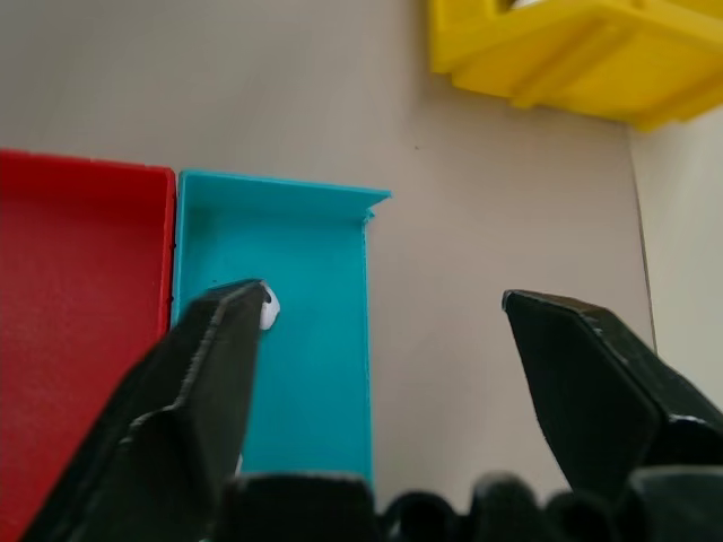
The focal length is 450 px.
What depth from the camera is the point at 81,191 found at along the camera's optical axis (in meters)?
0.147

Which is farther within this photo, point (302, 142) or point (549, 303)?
point (302, 142)

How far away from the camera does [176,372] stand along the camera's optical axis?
0.062m

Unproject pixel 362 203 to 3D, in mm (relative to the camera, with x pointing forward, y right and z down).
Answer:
(174, 3, -26)

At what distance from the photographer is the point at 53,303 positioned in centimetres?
14.5

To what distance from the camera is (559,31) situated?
0.558 feet

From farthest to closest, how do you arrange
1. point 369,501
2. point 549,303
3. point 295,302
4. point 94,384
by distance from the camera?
point 295,302 > point 94,384 > point 549,303 > point 369,501

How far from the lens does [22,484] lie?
0.135 m

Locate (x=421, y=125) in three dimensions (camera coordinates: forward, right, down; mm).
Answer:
(208, 32, -67)

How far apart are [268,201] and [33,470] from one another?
11.4 cm

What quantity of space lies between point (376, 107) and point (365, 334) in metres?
0.102

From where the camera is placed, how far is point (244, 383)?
8.1cm

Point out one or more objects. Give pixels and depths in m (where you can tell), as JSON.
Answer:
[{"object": "blue tray", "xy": [311, 383], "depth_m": 0.168}, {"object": "small white earbud", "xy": [267, 308]}]

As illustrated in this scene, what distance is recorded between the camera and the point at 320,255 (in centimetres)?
17.9

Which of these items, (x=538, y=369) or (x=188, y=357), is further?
(x=538, y=369)

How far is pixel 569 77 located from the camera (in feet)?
0.658

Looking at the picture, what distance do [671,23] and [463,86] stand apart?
8.2 centimetres

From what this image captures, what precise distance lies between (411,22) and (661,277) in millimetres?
195
